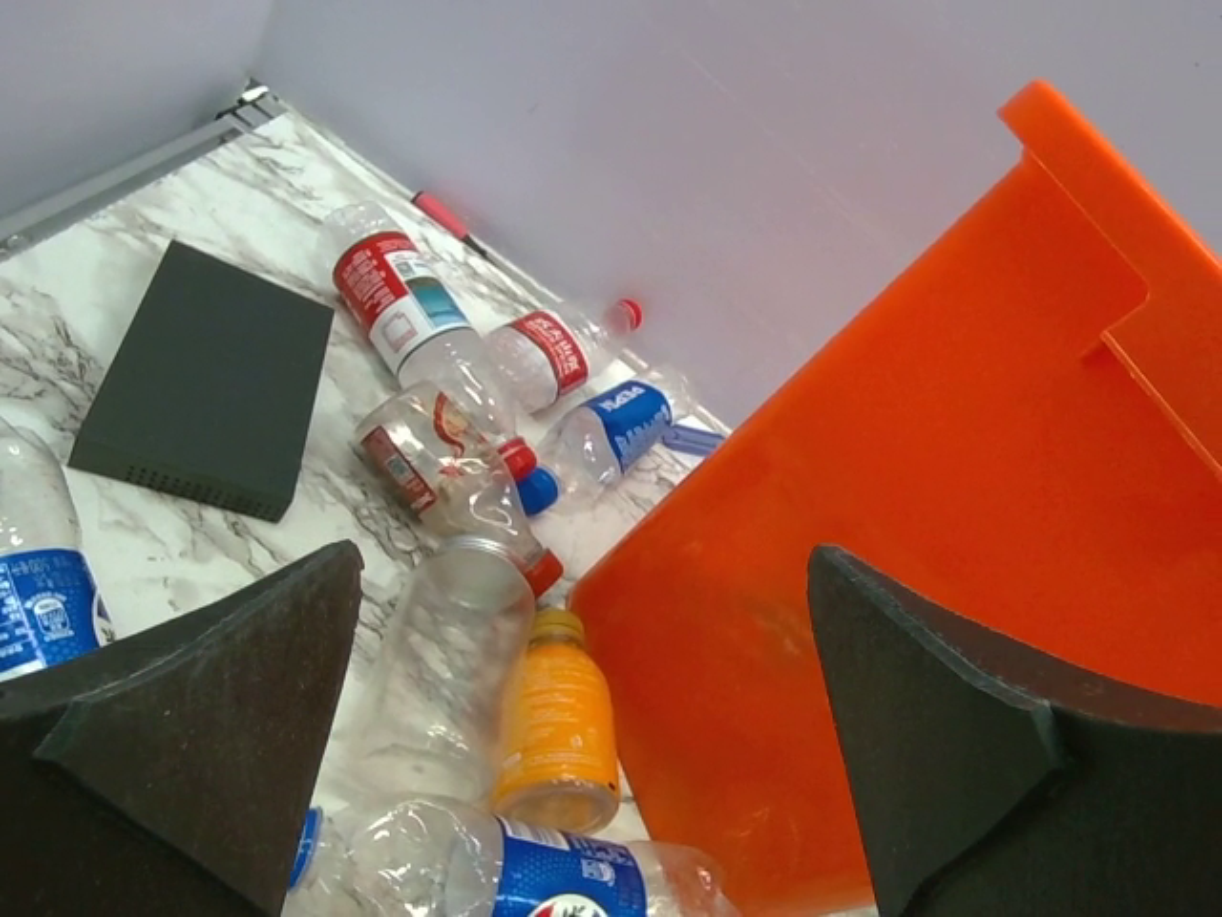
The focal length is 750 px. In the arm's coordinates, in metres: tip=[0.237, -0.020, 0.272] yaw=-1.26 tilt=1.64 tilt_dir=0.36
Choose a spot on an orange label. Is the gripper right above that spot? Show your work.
Orange label: pixel (558, 717)
Spot straight below the gripper: (207, 885)
Offset right in the picture ≈ 0.126 m
Offset up in the picture ≈ 0.087 m
Picture right, in the arm's axes = (cos(yaw), sin(yaw)) = (cos(-1.26), sin(-1.26)) = (0.306, -0.952)
Picture up, in the arm's axes = (-sin(yaw), cos(yaw)) = (0.952, 0.306)
Move = offset right × picture right + offset up × picture up = 0.126 × (0.306, -0.952) + 0.087 × (0.952, 0.306) = (0.121, -0.093) m
New position = tip + move = (0.237, -0.020) + (0.121, -0.093) = (0.358, -0.113) m
Distance to move = √(0.121² + (-0.093)²) = 0.153 m
Lined up (within 0.02 m)? 0.153 ≥ 0.02, so no
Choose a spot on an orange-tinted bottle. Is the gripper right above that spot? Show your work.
Orange-tinted bottle: pixel (558, 763)
Spot straight below the gripper: (207, 885)
Offset right in the picture ≈ 0.125 m
Offset up in the picture ≈ 0.062 m
Picture right, in the arm's axes = (cos(yaw), sin(yaw)) = (cos(-1.26), sin(-1.26)) = (0.306, -0.952)
Picture up, in the arm's axes = (-sin(yaw), cos(yaw)) = (0.952, 0.306)
Move = offset right × picture right + offset up × picture up = 0.125 × (0.306, -0.952) + 0.062 × (0.952, 0.306) = (0.097, -0.100) m
New position = tip + move = (0.237, -0.020) + (0.097, -0.100) = (0.334, -0.120) m
Distance to move = √(0.097² + (-0.100)²) = 0.139 m
Lined up (within 0.02 m)? 0.139 ≥ 0.02, so no
